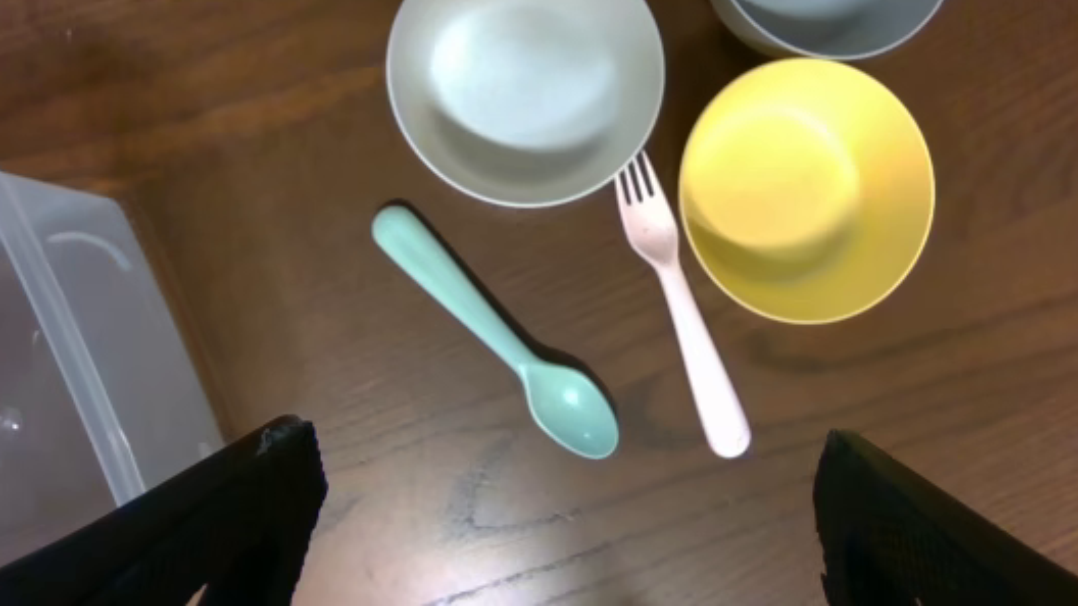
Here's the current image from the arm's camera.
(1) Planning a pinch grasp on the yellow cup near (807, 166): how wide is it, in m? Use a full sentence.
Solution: The breadth of the yellow cup near (807, 166) is about 0.12 m.
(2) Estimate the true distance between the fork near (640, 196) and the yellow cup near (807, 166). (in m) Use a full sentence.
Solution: The straight-line distance between the fork near (640, 196) and the yellow cup near (807, 166) is 0.09 m.
